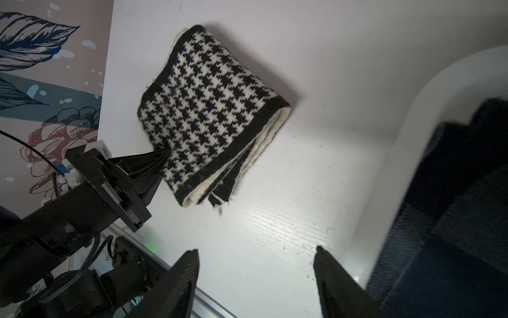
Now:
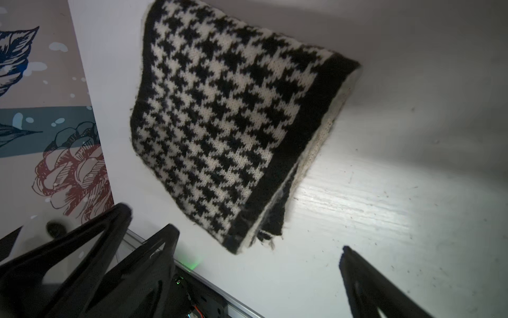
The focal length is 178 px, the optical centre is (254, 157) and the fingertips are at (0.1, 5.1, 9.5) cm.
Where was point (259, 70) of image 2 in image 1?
[238, 91]
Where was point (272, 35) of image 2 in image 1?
[250, 75]
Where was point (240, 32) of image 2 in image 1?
[233, 68]
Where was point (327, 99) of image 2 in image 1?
[267, 117]
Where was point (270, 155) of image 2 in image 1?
[231, 140]
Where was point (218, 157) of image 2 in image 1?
[199, 135]
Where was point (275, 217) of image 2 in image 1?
[225, 185]
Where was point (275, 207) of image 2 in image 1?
[227, 177]
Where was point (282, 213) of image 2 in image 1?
[232, 184]
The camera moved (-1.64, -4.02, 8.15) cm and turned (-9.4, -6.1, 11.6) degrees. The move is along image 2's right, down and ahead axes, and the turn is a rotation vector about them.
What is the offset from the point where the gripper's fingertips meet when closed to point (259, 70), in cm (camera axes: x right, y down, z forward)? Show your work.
Match in image 1: (238, 91)
Lens distortion: small, but non-square pixels can throw off triangulation
Depth by eye ≈ 12.7 cm
Right of the camera ≈ 0.3 cm
Down from the camera ≈ -5.8 cm
From the fingertips = (right, down, depth) − fingertips = (0.3, -5.8, 12.7) − (0.1, 5.1, 9.5) = (0.2, -10.9, 3.2) cm
Would the fingertips close on that exact spot? no
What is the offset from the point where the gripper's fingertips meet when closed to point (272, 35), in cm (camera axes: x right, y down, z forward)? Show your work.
Match in image 1: (250, 75)
Lens distortion: small, but non-square pixels can throw off triangulation
Depth by eye ≈ 12.1 cm
Right of the camera ≈ 1.2 cm
Down from the camera ≈ -7.7 cm
From the fingertips = (right, down, depth) − fingertips = (1.2, -7.7, 12.1) − (0.1, 5.1, 9.5) = (1.1, -12.8, 2.6) cm
Would the fingertips close on that exact spot? no
